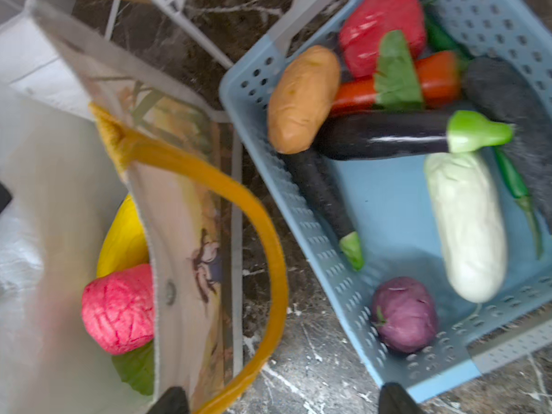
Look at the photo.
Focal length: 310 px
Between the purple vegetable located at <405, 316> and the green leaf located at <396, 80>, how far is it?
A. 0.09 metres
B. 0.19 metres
B. 0.19 metres
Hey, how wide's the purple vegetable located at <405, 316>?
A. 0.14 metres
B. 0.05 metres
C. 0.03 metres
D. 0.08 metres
B. 0.05 metres
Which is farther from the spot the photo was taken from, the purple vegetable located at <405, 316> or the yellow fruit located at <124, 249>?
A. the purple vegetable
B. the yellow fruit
B. the yellow fruit
